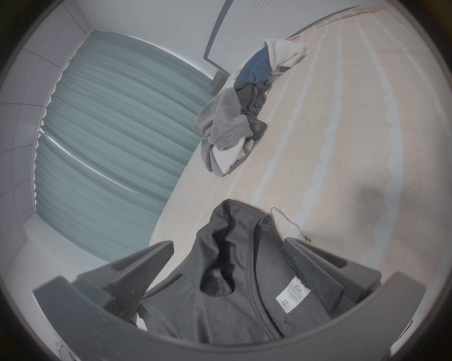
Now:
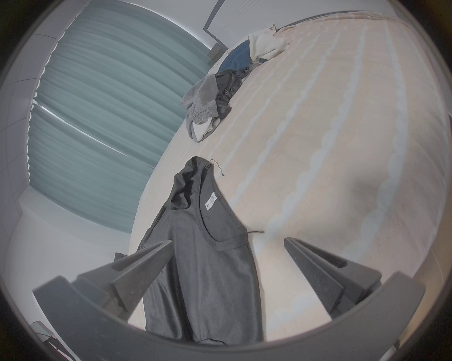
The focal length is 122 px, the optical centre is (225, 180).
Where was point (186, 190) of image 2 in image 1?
[222, 262]
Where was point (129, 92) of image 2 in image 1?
[135, 126]
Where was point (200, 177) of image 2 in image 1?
[250, 241]
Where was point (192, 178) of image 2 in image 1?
[228, 238]
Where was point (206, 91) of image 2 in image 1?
[228, 105]
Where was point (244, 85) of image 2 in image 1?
[271, 97]
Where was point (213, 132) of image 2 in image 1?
[247, 159]
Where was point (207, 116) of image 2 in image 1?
[238, 135]
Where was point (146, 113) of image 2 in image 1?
[153, 148]
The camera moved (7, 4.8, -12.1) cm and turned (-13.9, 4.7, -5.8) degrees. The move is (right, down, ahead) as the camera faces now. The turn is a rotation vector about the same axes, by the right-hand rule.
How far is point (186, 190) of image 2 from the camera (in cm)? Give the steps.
Match in image 1: (222, 262)
Lens distortion: too large to triangulate
Depth by eye: about 29.6 cm
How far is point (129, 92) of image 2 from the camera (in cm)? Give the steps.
Match in image 1: (135, 126)
Lens distortion: too large to triangulate
Depth by eye: about 96.6 cm
